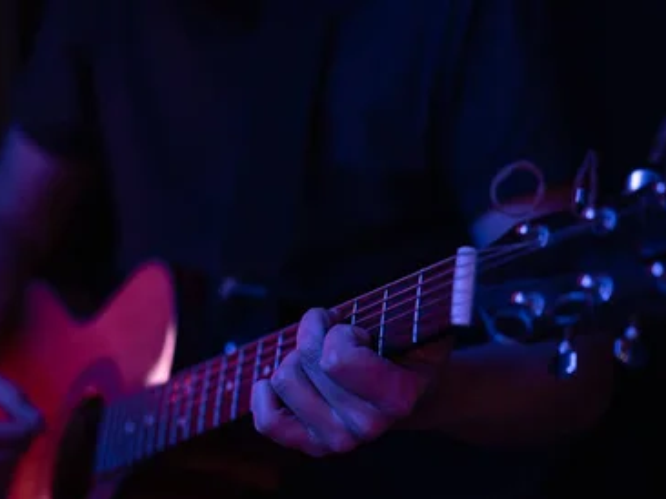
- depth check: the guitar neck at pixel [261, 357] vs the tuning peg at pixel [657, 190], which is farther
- The guitar neck.
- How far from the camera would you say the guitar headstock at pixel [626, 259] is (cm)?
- Approx. 82.6 cm.
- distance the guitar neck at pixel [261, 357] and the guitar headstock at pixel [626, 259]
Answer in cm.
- Approx. 28.4 cm.
